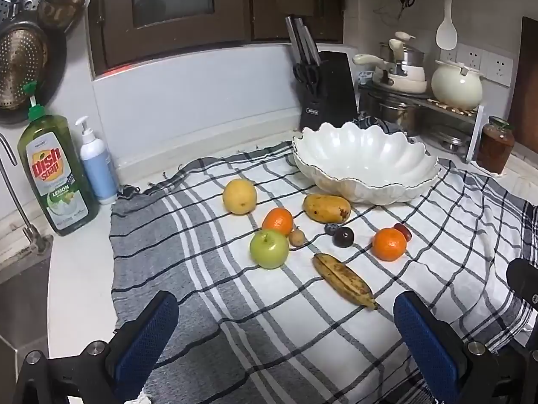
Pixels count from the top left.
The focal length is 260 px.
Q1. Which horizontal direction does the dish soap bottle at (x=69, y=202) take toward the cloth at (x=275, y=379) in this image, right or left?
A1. right

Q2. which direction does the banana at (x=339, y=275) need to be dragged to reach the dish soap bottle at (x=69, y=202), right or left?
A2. left

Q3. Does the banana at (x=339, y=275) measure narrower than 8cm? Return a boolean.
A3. true

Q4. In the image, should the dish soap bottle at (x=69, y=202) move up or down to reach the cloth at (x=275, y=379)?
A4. down

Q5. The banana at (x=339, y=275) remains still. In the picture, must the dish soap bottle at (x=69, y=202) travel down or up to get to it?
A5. down

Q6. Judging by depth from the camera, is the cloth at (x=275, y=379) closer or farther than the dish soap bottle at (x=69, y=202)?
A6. closer

